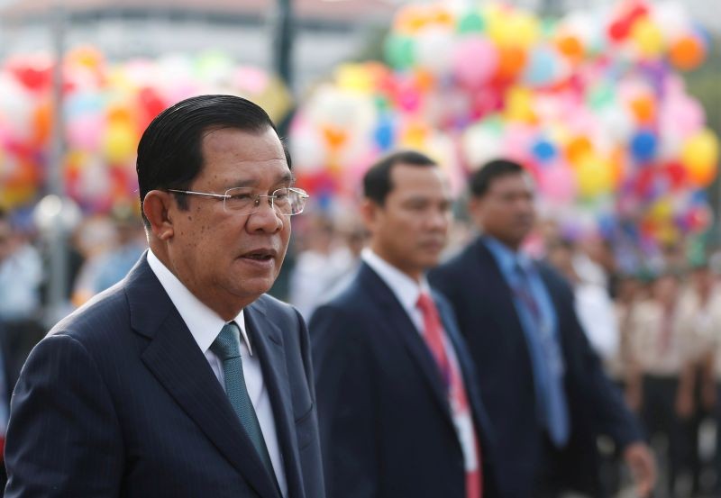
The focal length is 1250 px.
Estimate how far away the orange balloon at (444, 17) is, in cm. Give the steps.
Edge pixels: (431, 16), (453, 16)
Physical span ≈ 30.3 cm
Apparent span = 453 − 431 = 22 px
Distance from the camera = focal length × physical span ÷ apparent span = 1250 × 30.3 ÷ 22 = 1721.6 cm
